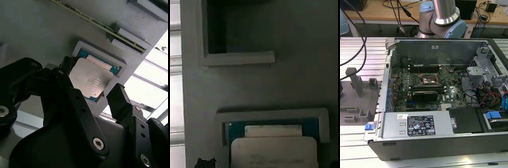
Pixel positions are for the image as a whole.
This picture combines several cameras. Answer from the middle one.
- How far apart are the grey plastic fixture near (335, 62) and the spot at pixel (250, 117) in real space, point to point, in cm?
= 5.5
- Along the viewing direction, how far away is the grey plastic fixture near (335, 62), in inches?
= 6.8
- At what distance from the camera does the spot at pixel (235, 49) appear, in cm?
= 17.1
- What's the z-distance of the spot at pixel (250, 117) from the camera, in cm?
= 16.2
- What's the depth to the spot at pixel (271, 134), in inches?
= 6.3
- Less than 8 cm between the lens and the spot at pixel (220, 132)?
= No.
